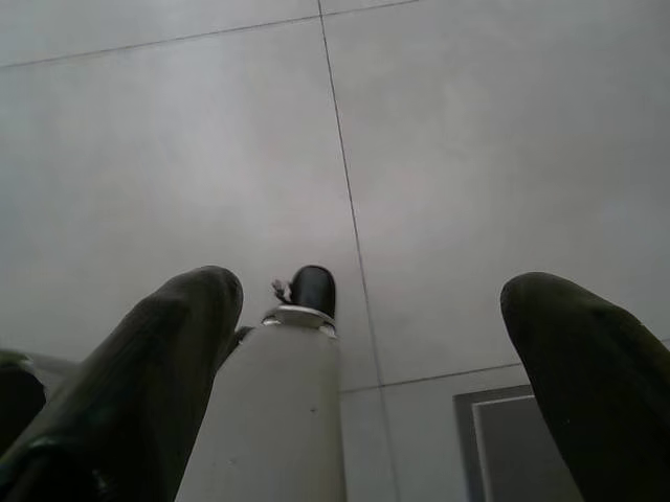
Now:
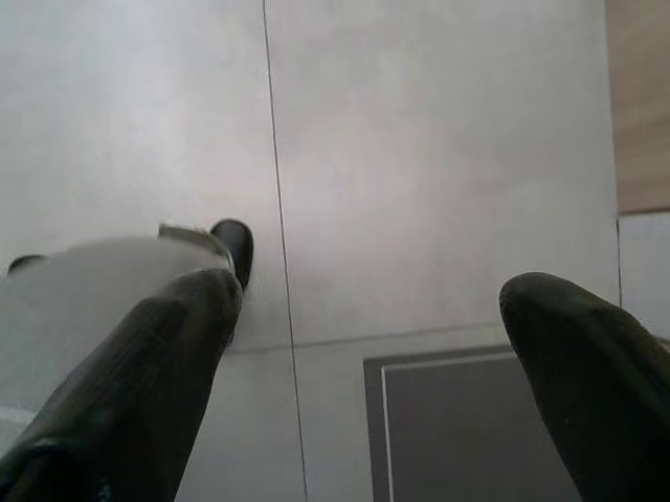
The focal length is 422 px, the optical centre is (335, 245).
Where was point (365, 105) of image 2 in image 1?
[436, 139]
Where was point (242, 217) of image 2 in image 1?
[322, 261]
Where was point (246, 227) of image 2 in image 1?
[327, 271]
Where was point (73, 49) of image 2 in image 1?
[158, 120]
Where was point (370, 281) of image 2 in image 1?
[454, 316]
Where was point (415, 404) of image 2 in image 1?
[512, 440]
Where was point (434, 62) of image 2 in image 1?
[504, 88]
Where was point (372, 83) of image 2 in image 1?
[440, 117]
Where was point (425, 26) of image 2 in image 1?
[491, 54]
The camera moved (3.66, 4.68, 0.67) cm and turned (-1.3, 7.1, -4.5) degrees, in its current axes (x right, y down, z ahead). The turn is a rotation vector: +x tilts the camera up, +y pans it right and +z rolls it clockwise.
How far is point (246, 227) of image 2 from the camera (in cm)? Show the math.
Match in image 1: (327, 271)
Lens distortion: small
With the camera's turn undone = (327, 271) rotated by (1.3, -7.1, 4.5) degrees = (273, 259)
Parallax in y = 259 - 227 = 32 px
Pixels from centre = 259 - 245 = 14 px
Depth = (focal length · move down - pixels from centre · move ahead) / parallax = (422 · 4.68 - 14 · 0.67) / 32 = (1974.96 - 9.38) / 32 = 1965.58 / 32 = 61.4 cm
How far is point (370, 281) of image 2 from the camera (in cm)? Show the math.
Match in image 1: (454, 316)
Lens distortion: small
With the camera's turn undone = (454, 316) rotated by (1.3, -7.1, 4.5) degrees = (394, 311)
Parallax in y = 311 - 281 = 30 px
Pixels from centre = 311 - 245 = 66 px
Depth = (focal length · move down - pixels from centre · move ahead) / parallax = (422 · 4.68 - 66 · 0.67) / 30 = (1974.96 - 44.22) / 30 = 1930.74 / 30 = 64.4 cm
